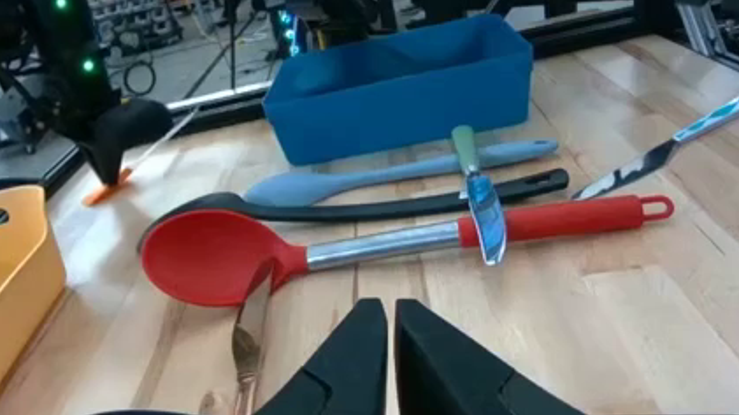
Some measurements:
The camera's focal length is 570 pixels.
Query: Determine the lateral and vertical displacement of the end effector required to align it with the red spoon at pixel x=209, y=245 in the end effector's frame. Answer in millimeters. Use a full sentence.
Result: The alignment correction needed for the red spoon at pixel x=209, y=245 in gripper coordinates is 97 mm to the left and 90 mm down.
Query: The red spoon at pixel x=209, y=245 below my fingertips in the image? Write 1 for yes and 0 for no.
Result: 0.
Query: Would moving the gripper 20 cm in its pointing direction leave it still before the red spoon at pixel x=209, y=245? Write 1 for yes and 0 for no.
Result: 1
